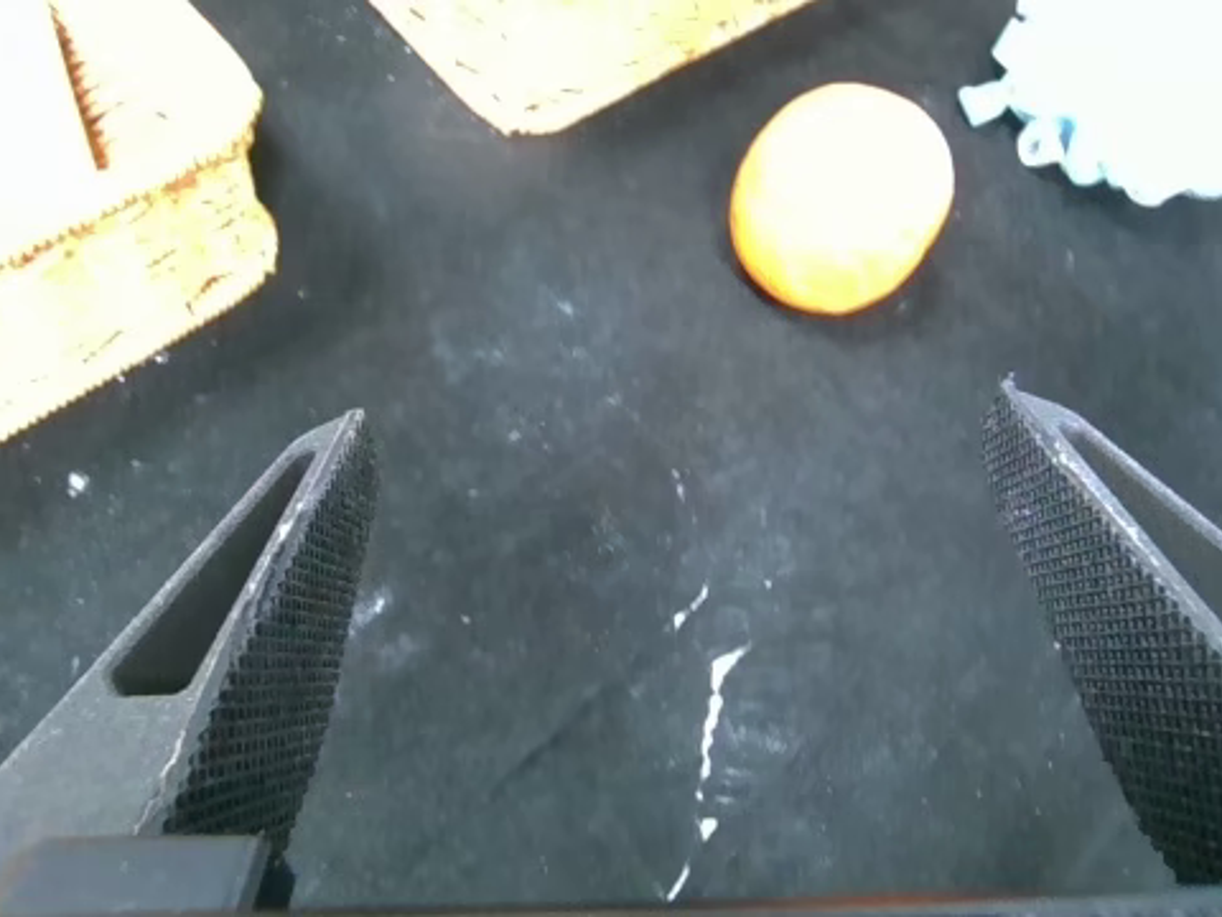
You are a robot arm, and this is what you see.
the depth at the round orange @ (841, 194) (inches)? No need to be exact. 10 in
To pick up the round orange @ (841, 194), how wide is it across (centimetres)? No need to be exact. 7 cm
